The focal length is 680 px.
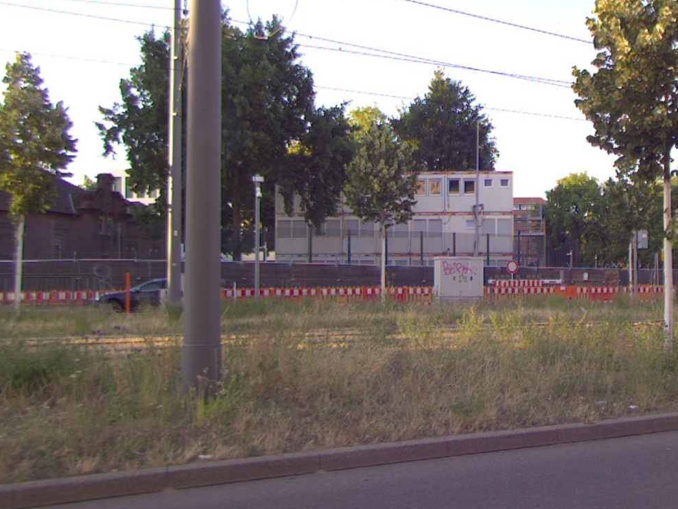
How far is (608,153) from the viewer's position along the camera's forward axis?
9407mm

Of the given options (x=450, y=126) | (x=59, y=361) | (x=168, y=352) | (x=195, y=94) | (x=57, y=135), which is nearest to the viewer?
(x=195, y=94)

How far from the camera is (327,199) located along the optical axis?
42.8m

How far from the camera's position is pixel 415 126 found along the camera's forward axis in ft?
190

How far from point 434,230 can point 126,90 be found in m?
21.1

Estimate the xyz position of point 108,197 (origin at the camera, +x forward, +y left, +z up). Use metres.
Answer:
(64.21, 19.59, 4.74)

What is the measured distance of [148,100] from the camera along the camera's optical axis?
44472 mm

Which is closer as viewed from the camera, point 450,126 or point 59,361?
point 59,361

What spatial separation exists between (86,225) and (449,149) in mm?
30714

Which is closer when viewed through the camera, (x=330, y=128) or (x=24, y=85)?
(x=24, y=85)

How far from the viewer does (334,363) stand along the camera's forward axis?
7443 millimetres

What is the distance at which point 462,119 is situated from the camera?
5799cm

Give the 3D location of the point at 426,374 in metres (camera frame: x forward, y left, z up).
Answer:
(7.77, -1.01, -1.33)

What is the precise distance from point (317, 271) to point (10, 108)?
20319 millimetres

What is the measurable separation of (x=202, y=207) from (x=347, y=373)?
2.30 m

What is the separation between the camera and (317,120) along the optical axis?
40.0 metres

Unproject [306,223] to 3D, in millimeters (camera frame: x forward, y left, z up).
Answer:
(50257, 2150, 2132)

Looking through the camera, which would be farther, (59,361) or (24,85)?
(24,85)

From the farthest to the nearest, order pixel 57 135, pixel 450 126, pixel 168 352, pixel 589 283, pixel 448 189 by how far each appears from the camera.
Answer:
pixel 450 126 → pixel 448 189 → pixel 589 283 → pixel 57 135 → pixel 168 352

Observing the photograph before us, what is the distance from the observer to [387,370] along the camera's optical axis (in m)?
8.10

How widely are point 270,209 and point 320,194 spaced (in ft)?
52.4

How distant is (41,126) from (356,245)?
31.4m

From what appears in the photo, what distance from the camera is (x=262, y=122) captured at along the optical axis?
38.9m
